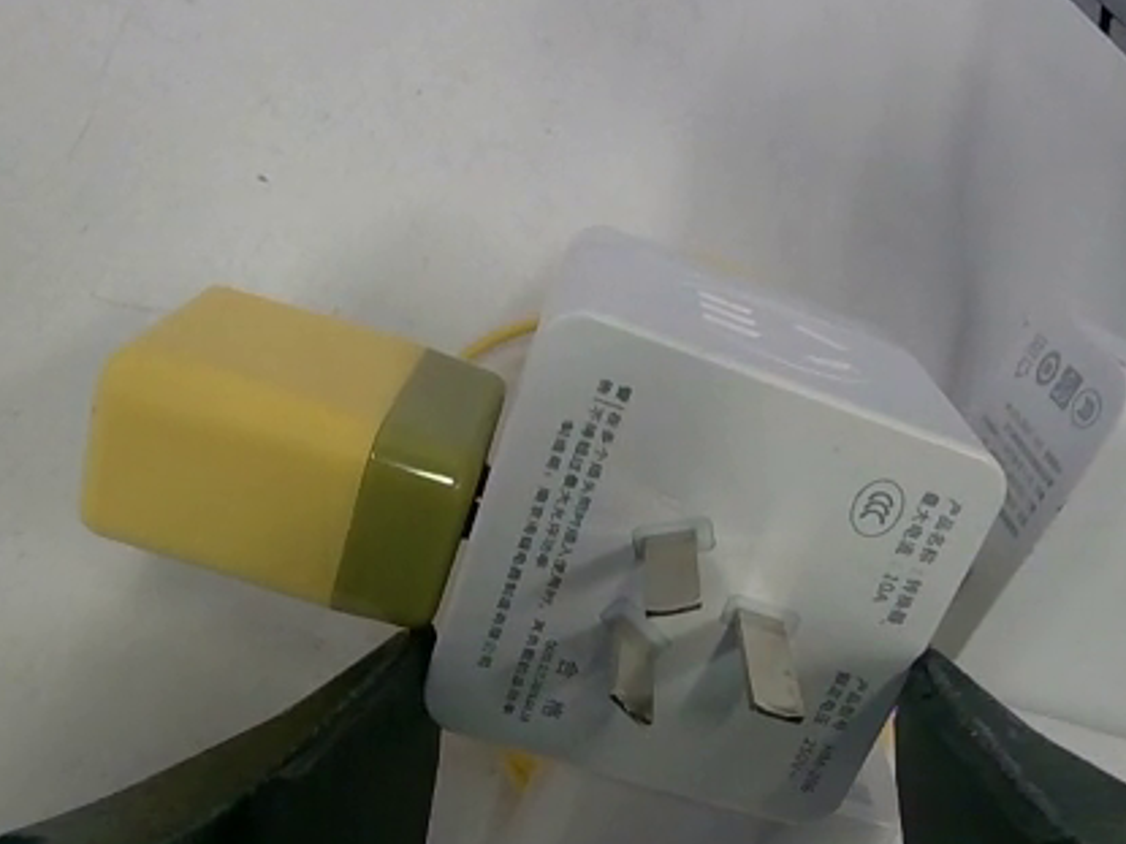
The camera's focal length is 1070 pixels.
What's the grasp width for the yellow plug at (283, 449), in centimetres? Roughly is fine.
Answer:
4cm
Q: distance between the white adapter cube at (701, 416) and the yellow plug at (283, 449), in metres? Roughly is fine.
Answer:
0.05m
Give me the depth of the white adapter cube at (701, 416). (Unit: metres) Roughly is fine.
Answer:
0.12m
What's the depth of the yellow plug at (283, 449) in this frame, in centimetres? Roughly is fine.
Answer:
12cm
